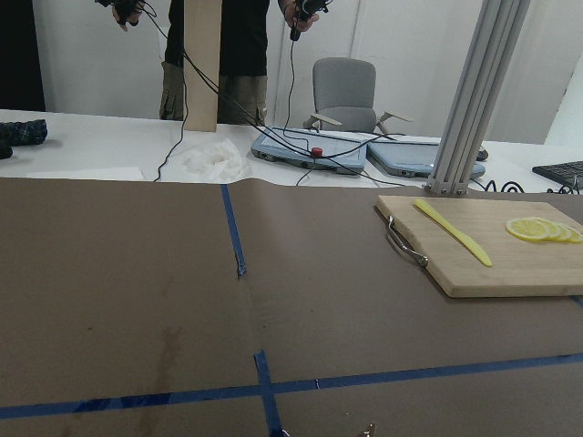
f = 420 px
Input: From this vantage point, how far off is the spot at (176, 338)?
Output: 37.7 cm
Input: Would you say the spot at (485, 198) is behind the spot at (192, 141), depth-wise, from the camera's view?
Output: No
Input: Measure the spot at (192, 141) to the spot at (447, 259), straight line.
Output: 82.2 cm
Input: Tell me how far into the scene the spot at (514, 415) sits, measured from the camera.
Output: 35.0 cm
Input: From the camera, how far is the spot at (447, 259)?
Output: 52.4 cm
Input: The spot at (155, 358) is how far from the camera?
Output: 35.4 cm
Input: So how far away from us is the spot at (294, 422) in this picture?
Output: 31.8 cm
